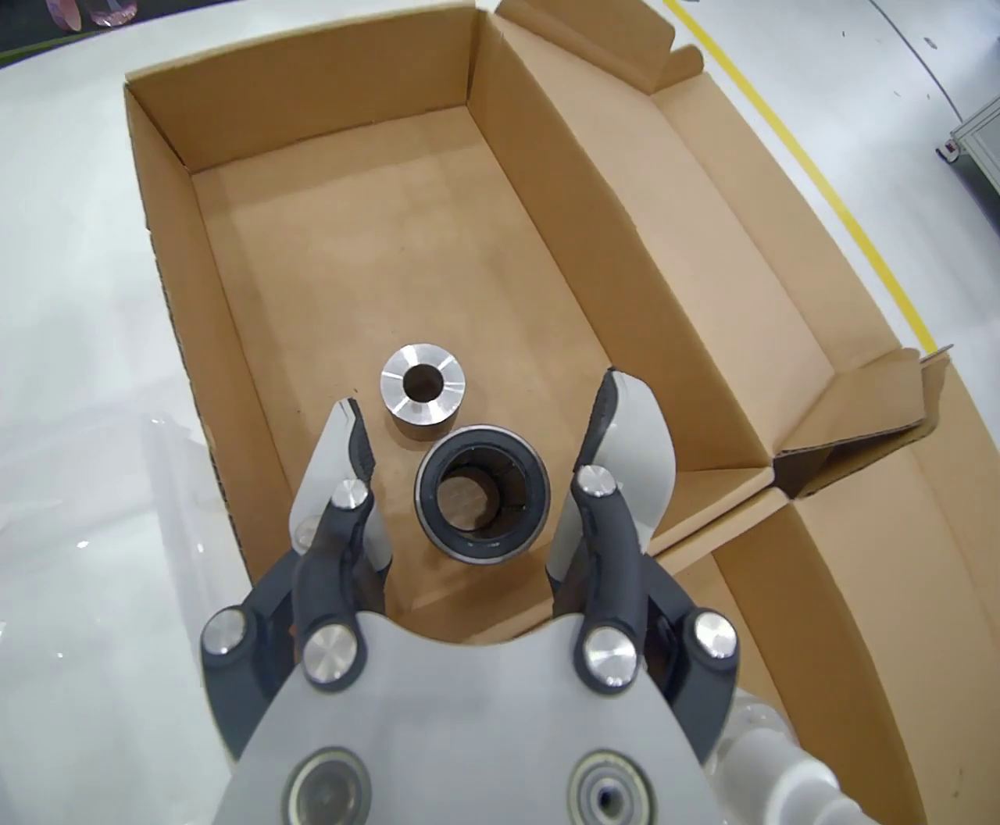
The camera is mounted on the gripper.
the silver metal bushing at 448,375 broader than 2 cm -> yes
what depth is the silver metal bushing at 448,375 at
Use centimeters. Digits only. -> 16.8
